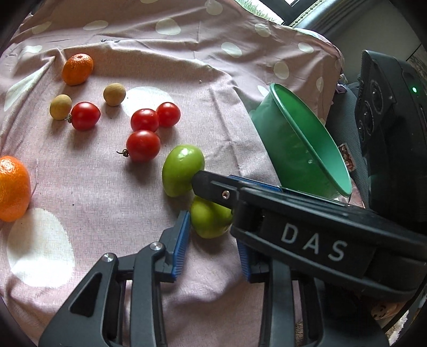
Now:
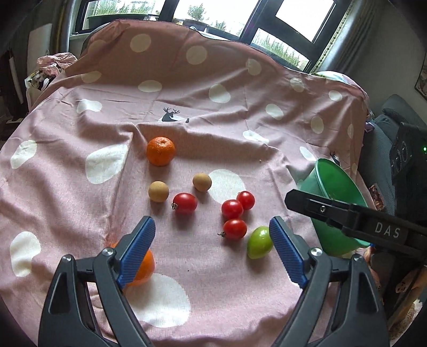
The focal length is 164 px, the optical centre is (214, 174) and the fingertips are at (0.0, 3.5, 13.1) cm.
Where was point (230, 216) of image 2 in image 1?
[138, 128]
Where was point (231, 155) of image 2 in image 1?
[162, 73]
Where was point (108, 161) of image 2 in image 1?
[22, 85]
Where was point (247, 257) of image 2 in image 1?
[164, 194]
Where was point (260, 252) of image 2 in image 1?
[181, 186]
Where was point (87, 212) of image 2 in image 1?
out of view
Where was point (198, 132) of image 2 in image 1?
[125, 49]
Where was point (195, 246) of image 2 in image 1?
[87, 170]
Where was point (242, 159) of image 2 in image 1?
[177, 78]
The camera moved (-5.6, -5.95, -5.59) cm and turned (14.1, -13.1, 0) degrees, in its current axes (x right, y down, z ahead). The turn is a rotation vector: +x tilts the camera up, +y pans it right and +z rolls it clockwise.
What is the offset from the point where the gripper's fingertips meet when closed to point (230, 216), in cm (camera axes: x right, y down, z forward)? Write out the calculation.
Match in image 1: (138, 128)
Lens distortion: too large to triangulate
Depth by eye ≈ 20.6 cm
Right of the camera = (x - centre x) · depth / focal length = (230 - 214) · 20.6 / 164 = 2.0 cm
Down from the camera = (y - centre y) · depth / focal length = (216 - 174) · 20.6 / 164 = 5.3 cm
From the fingertips = (right, down, depth) - fingertips = (2.0, 5.3, 20.6) - (0.0, 3.5, 13.1) = (2.0, 1.8, 7.5) cm
Between the fingers? no
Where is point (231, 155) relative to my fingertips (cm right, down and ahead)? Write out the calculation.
Match in image 1: (162, 73)
Lens distortion: too large to triangulate
Depth by eye ≈ 29.3 cm
Right of the camera = (x - centre x) · depth / focal length = (231 - 214) · 29.3 / 164 = 3.0 cm
Down from the camera = (y - centre y) · depth / focal length = (155 - 174) · 29.3 / 164 = -3.4 cm
From the fingertips = (right, down, depth) - fingertips = (3.0, -3.4, 29.3) - (0.0, 3.5, 13.1) = (3.0, -6.9, 16.2) cm
Between the fingers? no
